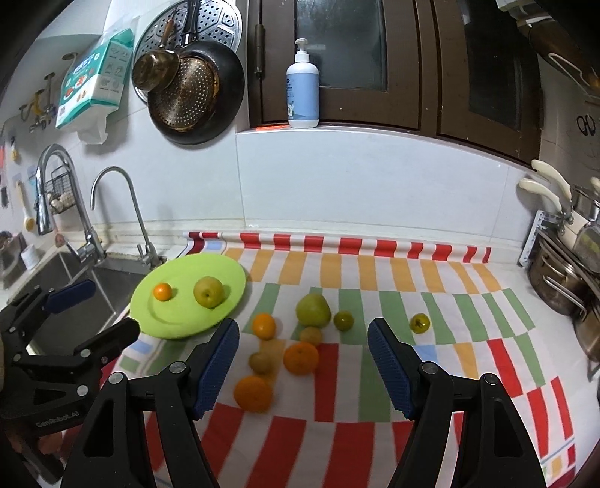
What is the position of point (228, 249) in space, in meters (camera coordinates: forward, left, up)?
(0.505, 0.169, 0.020)

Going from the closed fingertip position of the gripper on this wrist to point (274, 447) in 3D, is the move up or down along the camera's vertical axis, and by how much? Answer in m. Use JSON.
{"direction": "down", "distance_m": 0.157}

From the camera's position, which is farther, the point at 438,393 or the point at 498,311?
the point at 498,311

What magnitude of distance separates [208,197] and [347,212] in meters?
0.304

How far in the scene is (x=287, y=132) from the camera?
38.2 cm

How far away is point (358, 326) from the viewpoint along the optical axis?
31.9cm

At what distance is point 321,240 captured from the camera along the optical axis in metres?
0.465

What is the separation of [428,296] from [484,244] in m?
0.245

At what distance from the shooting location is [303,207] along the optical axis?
1.517 ft

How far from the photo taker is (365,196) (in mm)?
433

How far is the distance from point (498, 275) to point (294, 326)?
1.522ft

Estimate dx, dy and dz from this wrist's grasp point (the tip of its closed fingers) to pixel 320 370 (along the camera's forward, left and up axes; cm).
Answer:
(13.1, -2.0, -10.2)

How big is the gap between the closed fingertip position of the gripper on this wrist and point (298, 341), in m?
0.187

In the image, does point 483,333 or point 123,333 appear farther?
point 483,333

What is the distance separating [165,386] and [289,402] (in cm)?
20.5

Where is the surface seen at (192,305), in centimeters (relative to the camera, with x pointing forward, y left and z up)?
(34.7, 18.3, -7.9)

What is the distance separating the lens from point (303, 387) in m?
0.240

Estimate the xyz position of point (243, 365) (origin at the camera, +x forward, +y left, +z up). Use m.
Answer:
(0.265, 0.077, -0.136)

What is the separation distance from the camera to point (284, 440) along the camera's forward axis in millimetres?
184

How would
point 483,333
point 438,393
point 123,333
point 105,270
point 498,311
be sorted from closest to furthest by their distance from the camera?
1. point 438,393
2. point 123,333
3. point 483,333
4. point 498,311
5. point 105,270

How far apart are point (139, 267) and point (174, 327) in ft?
0.985

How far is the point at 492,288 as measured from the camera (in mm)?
357

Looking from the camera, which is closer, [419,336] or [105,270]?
[419,336]

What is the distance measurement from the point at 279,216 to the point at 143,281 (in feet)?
1.033

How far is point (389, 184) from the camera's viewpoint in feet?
1.351

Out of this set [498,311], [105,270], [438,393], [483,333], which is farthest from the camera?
[105,270]

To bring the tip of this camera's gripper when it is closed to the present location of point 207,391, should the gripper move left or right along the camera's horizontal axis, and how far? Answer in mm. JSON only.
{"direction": "left", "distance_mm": 37}
